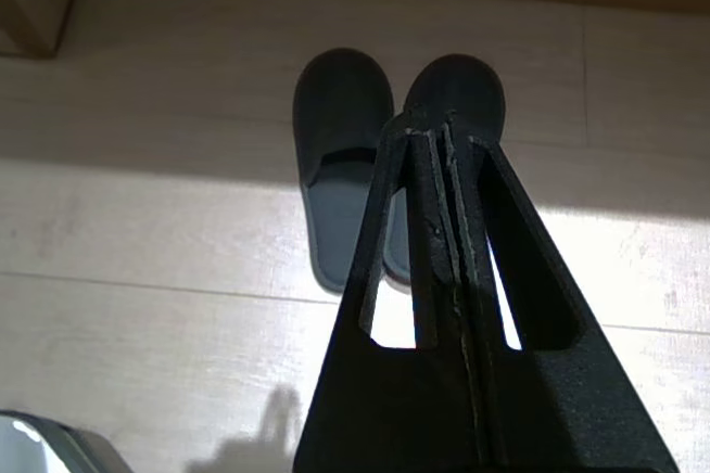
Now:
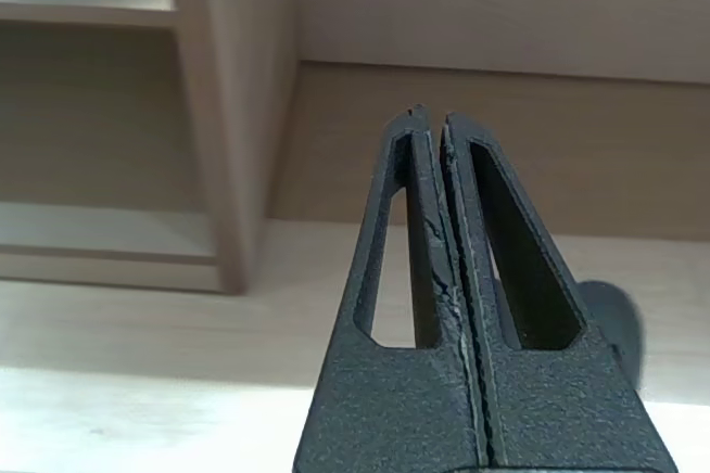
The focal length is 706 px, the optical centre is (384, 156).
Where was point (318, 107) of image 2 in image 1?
out of view
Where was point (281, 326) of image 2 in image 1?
[92, 97]
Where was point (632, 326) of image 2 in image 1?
[491, 111]
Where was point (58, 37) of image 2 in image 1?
out of view
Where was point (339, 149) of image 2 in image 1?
out of view
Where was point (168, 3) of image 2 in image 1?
out of view
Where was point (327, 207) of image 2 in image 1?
out of view
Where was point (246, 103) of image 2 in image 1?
out of view
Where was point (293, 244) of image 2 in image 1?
out of view
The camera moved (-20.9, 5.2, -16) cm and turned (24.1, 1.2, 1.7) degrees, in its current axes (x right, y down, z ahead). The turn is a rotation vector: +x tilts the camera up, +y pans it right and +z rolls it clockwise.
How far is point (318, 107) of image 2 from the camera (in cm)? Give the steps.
Same point in image 1: out of view, so can't triangulate
Estimated depth ≈ 120.6 cm
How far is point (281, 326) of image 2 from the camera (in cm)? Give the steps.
Same point in image 1: (92, 97)
Lens distortion: small
With the camera's turn undone = (92, 97) rotated by (-24.1, -1.2, -1.7) degrees = (59, 414)
Parallax in x = 59 - 281 = -222 px
Pixels from centre = 59 - 384 = -325 px
Depth = (focal length × move right - pixels from centre × move ahead) / parallax = (706 × (-20.9) - (-325) × (-16)) / (-222) = (-14755.4 - 5200) / (-222) = -19955.4 / (-222) = 89.9 cm
